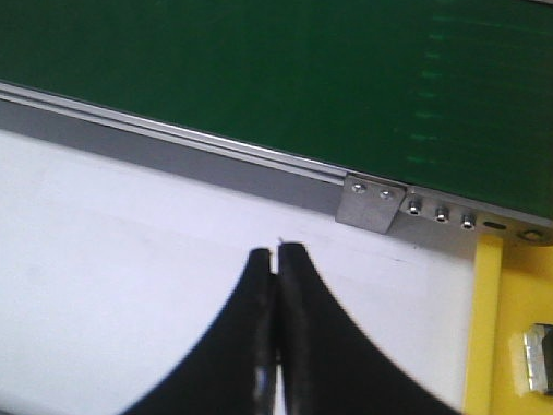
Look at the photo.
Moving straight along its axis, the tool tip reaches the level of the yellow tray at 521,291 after 179 mm.
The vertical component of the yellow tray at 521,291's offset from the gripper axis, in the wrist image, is 129 mm down.
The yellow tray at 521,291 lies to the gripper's right.
